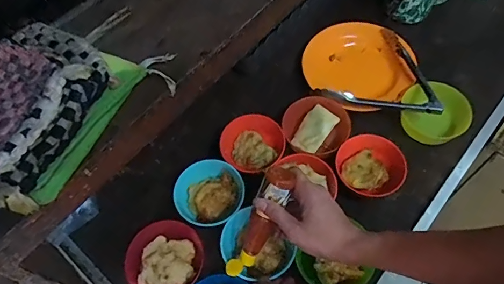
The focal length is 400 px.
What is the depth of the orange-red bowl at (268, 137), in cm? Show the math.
Edge pixels: (218, 143), (286, 143)
Physical span ~ 12.0 cm
Span in pixels = 286 - 218 = 68 px
Depth = focal length * physical span / span in pixels = 400 * 12.0 / 68 = 70.6 cm
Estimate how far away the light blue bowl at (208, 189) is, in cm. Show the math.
Edge pixels: (172, 193), (245, 193)
Physical span ~ 12.0 cm
Span in pixels = 245 - 172 = 73 px
Depth = focal length * physical span / span in pixels = 400 * 12.0 / 73 = 65.8 cm
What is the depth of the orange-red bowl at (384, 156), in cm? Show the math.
Edge pixels: (335, 165), (407, 165)
Physical span ~ 12.2 cm
Span in pixels = 407 - 335 = 72 px
Depth = focal length * physical span / span in pixels = 400 * 12.2 / 72 = 67.8 cm
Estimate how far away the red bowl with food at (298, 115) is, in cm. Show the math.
Edge pixels: (281, 126), (351, 126)
Physical span ~ 12.8 cm
Span in pixels = 351 - 281 = 70 px
Depth = focal length * physical span / span in pixels = 400 * 12.8 / 70 = 73.1 cm
